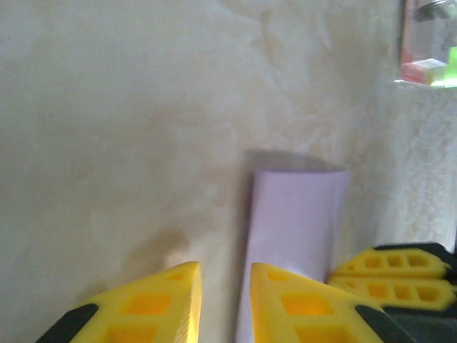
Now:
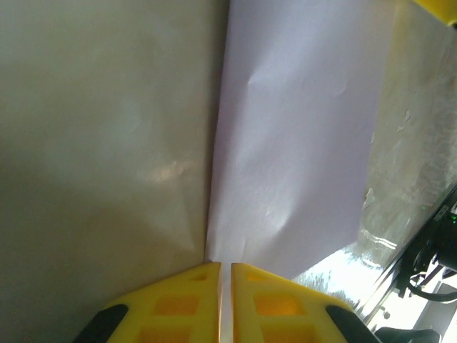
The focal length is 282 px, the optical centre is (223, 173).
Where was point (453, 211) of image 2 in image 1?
out of view
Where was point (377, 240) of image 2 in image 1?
out of view
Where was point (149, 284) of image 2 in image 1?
on the gripper
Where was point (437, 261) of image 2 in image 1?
out of view
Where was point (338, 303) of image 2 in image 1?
on the gripper
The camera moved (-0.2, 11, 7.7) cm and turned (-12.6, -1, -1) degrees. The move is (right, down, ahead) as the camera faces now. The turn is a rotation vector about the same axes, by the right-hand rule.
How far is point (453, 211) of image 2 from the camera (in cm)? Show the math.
Match in image 1: out of view, so can't triangulate
Depth ~ 36.4 cm
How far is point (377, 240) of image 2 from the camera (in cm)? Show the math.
Match in image 1: out of view, so can't triangulate
Depth ~ 20.7 cm
